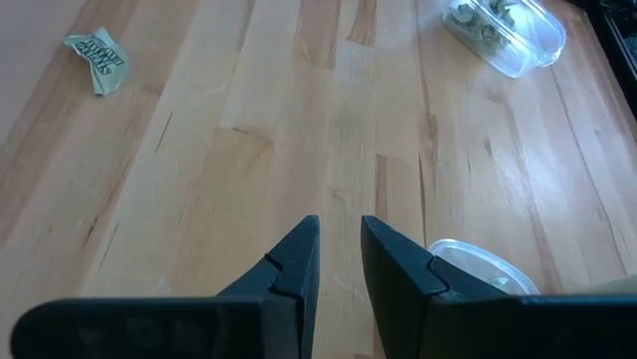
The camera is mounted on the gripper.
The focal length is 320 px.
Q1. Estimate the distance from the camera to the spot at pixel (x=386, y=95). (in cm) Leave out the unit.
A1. 31.6

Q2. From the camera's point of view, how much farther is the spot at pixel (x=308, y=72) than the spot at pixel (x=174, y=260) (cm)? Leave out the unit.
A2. 10.0

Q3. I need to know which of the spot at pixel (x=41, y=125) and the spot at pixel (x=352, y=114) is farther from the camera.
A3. spot at pixel (x=352, y=114)

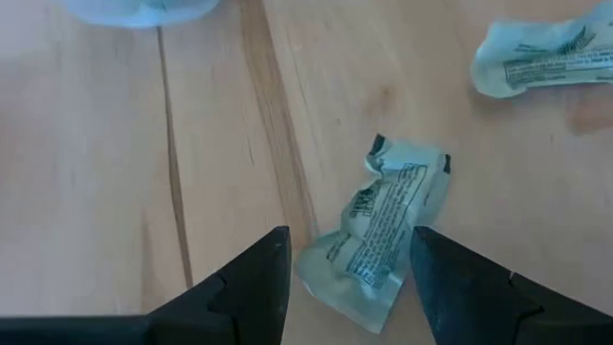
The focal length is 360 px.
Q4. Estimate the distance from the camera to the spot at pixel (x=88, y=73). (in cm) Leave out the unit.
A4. 14.4

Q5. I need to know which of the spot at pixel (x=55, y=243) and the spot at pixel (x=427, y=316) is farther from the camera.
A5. spot at pixel (x=55, y=243)

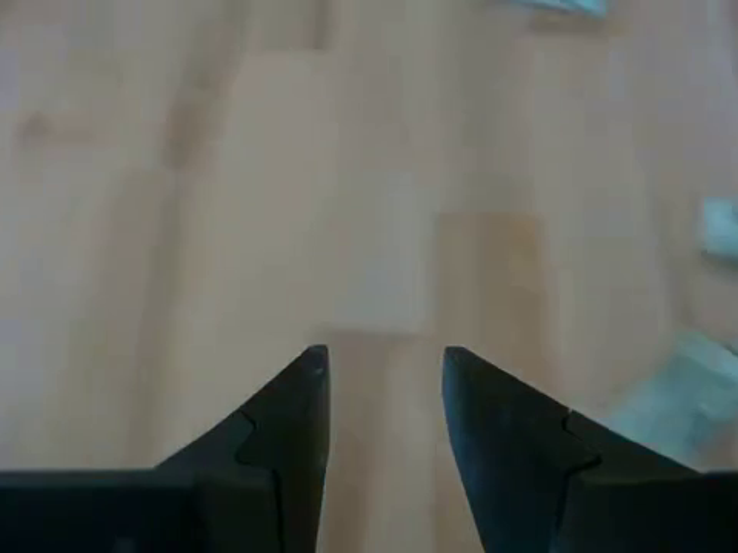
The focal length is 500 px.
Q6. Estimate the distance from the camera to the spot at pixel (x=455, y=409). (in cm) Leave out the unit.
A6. 9.6

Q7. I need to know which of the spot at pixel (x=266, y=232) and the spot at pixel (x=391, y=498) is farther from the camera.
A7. spot at pixel (x=266, y=232)

